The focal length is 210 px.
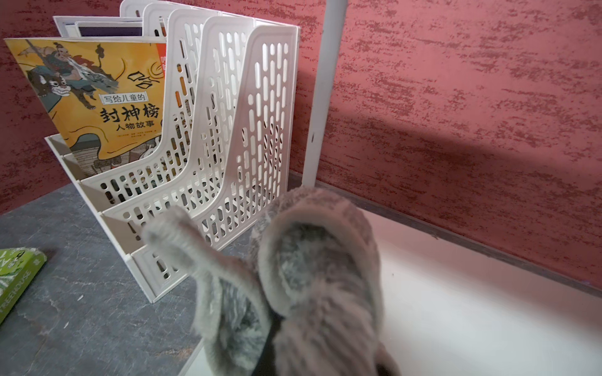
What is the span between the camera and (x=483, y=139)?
1.107 ft

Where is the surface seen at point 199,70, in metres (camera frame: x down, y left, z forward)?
(-0.135, 0.125, 0.269)

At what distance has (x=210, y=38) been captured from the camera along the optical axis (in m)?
0.263

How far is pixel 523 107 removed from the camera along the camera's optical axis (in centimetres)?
29.8

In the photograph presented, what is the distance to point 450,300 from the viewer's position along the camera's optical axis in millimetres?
125

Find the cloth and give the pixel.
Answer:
(312, 279)

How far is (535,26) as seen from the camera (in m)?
0.257

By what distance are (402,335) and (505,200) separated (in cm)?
40.6

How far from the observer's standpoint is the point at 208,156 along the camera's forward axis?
33.4cm

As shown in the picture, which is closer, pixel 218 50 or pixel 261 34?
pixel 261 34

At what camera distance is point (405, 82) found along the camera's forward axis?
1.131ft

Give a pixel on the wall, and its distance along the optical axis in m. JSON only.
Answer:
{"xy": [455, 97], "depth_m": 0.327}

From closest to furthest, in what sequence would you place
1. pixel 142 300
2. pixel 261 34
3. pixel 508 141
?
pixel 261 34 < pixel 142 300 < pixel 508 141

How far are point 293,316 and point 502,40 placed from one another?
403mm

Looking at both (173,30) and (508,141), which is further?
(508,141)

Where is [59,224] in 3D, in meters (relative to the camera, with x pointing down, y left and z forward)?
(0.061, 0.380, 0.336)

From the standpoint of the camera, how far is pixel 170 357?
22.9cm

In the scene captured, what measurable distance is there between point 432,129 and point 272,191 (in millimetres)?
294

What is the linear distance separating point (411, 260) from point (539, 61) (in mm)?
331
